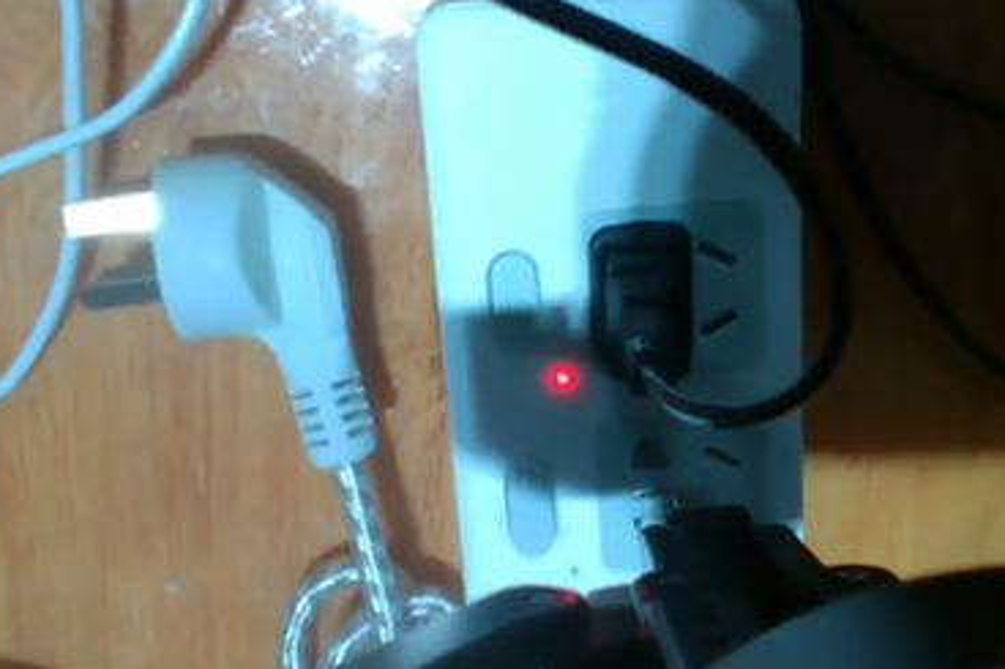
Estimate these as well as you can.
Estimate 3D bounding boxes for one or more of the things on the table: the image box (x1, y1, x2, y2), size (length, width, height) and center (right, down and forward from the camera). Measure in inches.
1. white power plug: [63, 153, 377, 470]; [2.9, 1.5, 1.4]; [-1.8, -0.5, 9.8] in

